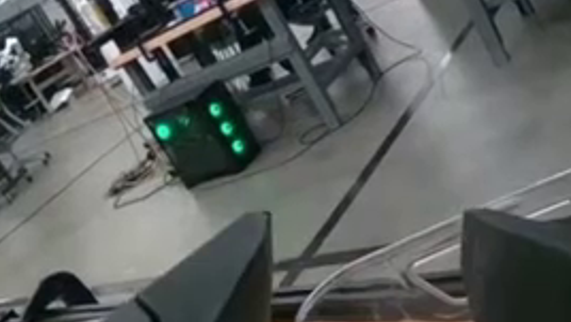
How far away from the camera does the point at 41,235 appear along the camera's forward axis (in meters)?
4.62

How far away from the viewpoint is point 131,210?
4.16m

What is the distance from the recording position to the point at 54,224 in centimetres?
466.7

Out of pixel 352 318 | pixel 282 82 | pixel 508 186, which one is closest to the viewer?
pixel 352 318

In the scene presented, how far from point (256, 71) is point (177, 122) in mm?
587

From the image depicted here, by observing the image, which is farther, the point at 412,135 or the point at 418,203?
the point at 412,135

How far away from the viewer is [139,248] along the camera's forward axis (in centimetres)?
351.9

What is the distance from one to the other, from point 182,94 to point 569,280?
3794 mm

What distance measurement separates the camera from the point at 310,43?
3661 millimetres

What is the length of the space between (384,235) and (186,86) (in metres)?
1.77

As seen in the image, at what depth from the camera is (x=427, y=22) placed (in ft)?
14.58

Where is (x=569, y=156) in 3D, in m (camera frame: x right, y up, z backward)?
(0.917, 0.014, -2.196)

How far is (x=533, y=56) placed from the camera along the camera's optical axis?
3.08 meters

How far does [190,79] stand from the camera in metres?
3.76

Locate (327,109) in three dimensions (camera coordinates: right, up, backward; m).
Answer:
(0.215, 0.265, -3.552)

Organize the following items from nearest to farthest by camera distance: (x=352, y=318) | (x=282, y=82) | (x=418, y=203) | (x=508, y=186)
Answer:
(x=352, y=318) < (x=508, y=186) < (x=418, y=203) < (x=282, y=82)

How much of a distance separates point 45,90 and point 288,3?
263.1 cm

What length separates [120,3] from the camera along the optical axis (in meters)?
4.44

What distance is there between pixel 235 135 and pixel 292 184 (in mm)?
706

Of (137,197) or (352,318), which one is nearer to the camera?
(352,318)

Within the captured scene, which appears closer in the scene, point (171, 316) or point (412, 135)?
point (171, 316)

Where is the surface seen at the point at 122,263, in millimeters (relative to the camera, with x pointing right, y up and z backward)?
(-797, -498, -3457)

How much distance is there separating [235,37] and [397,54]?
112.1cm
